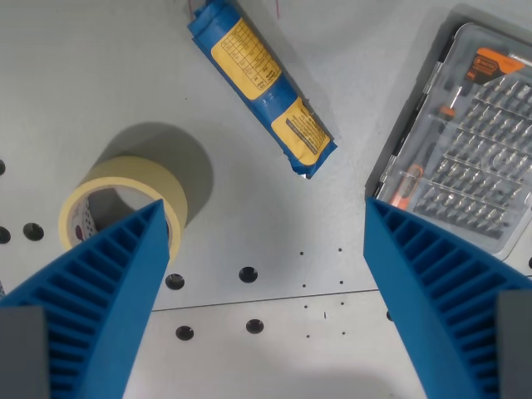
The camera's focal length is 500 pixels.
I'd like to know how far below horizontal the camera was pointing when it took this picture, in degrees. approx. 67 deg
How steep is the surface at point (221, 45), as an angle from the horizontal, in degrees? approx. 19 deg
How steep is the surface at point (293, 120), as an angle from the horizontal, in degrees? approx. 9 deg
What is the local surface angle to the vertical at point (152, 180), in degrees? approx. 1 deg
